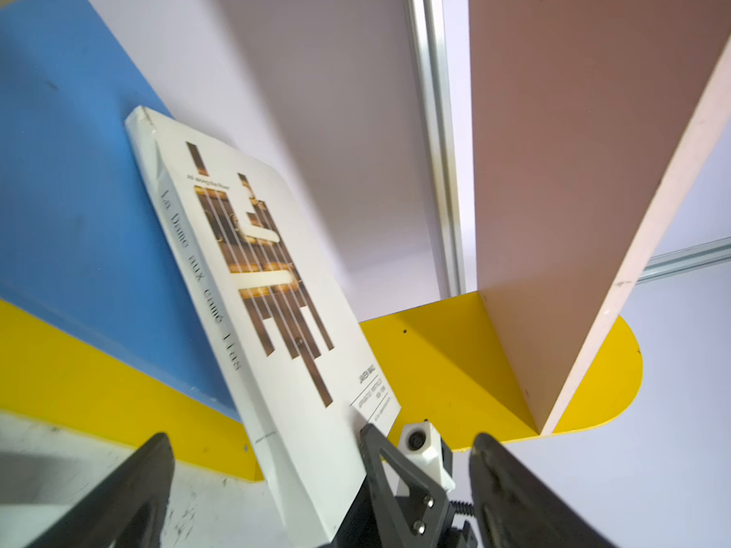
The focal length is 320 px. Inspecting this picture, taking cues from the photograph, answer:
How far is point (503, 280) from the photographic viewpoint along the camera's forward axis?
14.62 inches

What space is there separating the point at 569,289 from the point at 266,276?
8.00 inches

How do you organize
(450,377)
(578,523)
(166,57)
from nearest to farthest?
(578,523), (166,57), (450,377)

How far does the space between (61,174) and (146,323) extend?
89mm

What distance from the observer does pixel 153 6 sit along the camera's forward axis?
0.928ft

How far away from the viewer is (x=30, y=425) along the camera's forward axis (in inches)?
8.66

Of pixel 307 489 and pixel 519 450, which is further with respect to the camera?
pixel 519 450

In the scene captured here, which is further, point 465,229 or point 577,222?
point 465,229

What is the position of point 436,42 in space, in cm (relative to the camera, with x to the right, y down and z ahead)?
(6.8, -21.7, 33.0)

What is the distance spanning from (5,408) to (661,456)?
84.0cm

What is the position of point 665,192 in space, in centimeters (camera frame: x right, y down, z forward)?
(10.9, -2.8, 13.4)

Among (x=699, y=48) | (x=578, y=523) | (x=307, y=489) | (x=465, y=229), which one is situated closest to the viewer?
(x=578, y=523)

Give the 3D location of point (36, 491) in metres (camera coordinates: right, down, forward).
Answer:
(-0.247, 0.154, 0.214)

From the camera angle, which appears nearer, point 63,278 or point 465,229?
point 63,278

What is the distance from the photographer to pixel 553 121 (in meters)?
0.19

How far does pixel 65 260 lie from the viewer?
143mm

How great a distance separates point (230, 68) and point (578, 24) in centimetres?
32.3

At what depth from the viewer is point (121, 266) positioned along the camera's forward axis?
0.577 feet

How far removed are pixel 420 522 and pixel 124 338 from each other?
0.702 ft

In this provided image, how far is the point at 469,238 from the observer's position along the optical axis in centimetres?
56.1

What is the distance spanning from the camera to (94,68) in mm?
193

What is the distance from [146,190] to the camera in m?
0.21

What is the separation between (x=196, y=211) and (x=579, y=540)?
21.7 cm
